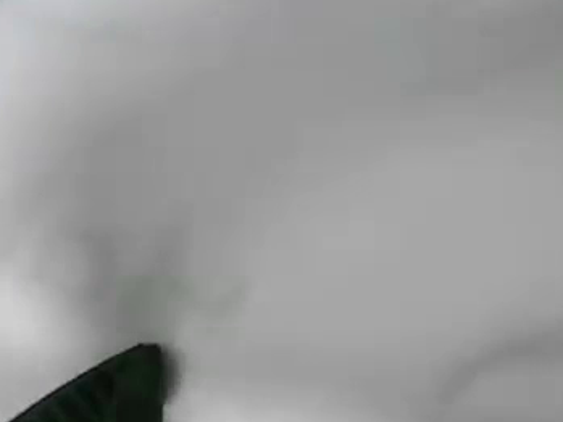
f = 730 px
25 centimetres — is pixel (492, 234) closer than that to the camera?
yep
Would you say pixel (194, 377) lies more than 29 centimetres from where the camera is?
nope
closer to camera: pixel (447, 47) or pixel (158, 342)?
pixel (447, 47)
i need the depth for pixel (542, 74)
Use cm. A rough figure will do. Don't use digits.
eleven centimetres
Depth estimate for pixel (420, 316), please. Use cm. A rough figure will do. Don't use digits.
twelve centimetres
